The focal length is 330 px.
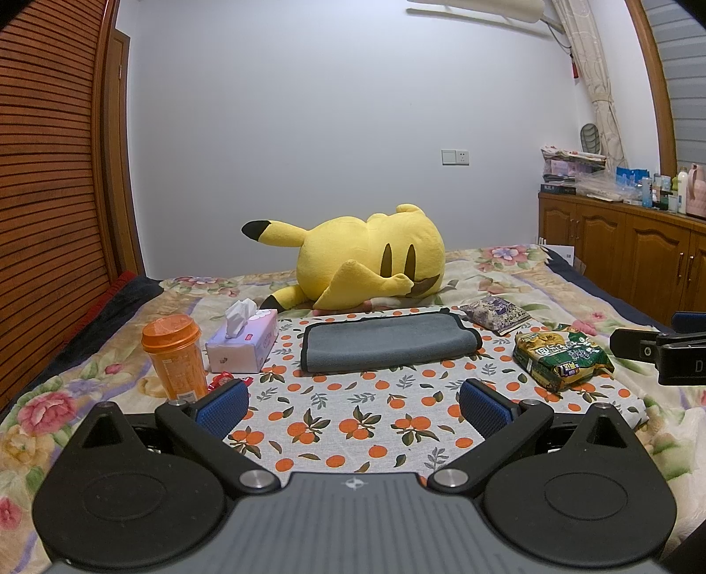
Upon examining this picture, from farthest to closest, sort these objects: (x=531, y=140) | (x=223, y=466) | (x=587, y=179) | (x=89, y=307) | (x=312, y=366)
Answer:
(x=531, y=140) > (x=587, y=179) > (x=89, y=307) > (x=312, y=366) > (x=223, y=466)

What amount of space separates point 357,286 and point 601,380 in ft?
1.750

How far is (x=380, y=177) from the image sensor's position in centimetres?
174.9

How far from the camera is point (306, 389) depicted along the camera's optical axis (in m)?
0.471

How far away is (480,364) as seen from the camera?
0.501 m

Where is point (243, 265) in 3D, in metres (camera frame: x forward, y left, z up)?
(1.869, 0.671, 0.241)

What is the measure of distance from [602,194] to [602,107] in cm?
60.1

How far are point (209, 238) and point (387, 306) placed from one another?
1418 millimetres

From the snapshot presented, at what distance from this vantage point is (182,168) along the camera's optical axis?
5.341 feet

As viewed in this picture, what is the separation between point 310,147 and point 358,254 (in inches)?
46.77

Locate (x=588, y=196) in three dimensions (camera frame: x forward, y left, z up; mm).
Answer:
(1368, -1246, 587)

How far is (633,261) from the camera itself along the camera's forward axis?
1085 millimetres

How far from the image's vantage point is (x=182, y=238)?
5.829ft

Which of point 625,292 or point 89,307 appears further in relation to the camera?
point 625,292

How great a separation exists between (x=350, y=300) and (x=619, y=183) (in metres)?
1.608

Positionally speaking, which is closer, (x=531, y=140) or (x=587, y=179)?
(x=587, y=179)

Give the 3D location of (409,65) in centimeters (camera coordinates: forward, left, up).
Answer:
(151.7, -30.8, 140.1)

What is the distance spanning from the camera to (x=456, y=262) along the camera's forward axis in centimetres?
110.2

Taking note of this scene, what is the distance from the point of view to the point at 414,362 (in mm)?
517

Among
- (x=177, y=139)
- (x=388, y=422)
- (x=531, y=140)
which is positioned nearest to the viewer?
(x=388, y=422)

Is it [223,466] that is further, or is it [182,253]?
[182,253]

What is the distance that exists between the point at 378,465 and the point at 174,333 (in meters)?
0.282

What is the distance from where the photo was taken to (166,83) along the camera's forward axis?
1.413 meters
